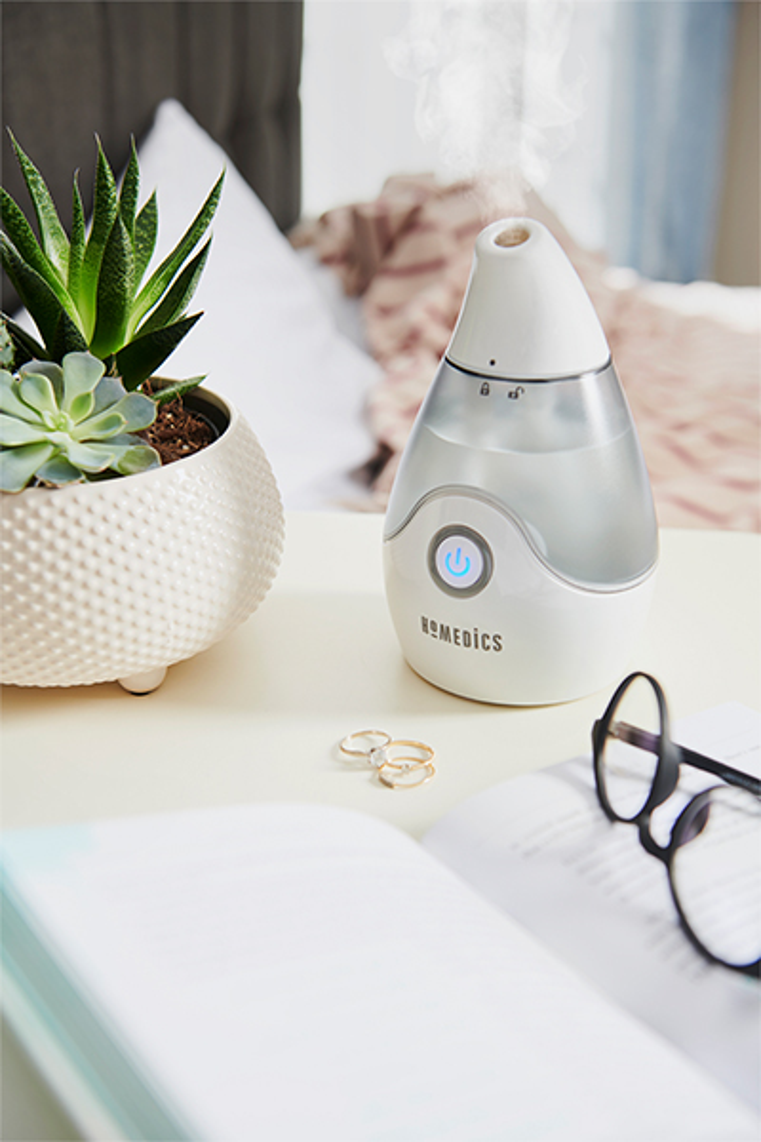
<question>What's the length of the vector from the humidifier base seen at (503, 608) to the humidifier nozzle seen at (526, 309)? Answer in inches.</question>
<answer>4.5 inches or so.</answer>
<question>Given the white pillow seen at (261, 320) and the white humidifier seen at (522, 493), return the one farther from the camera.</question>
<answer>The white pillow is further.</answer>
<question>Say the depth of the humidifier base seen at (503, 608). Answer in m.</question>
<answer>The camera is 0.610 metres from the humidifier base seen at (503, 608).</answer>
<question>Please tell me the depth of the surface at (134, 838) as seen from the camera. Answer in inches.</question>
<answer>21.5 inches.</answer>
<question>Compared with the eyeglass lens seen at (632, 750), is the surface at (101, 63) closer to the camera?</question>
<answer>no</answer>
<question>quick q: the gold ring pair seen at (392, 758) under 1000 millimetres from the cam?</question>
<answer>yes</answer>
